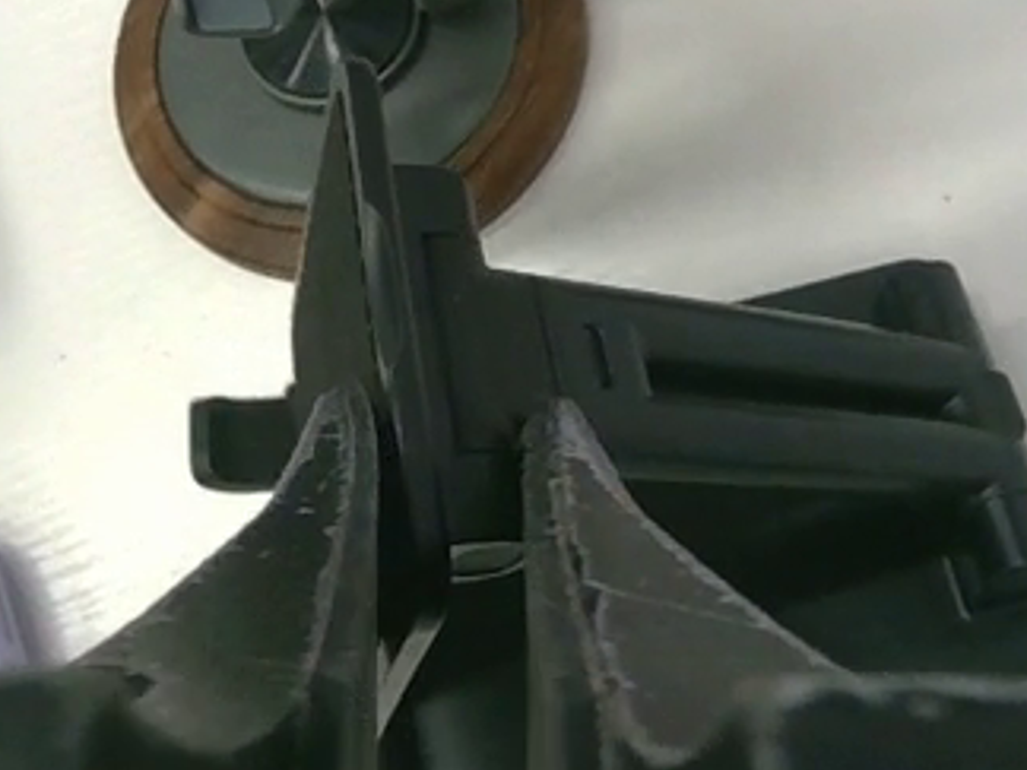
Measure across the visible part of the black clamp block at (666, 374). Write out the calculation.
Actual size ≈ 12.3 cm
Endpoints: (199, 478), (967, 308)
Size in the image = sqrt((967 - 199)^2 + (478 - 308)^2) = 787 px
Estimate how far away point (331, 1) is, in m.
0.26
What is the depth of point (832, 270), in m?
0.24
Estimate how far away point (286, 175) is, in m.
0.25
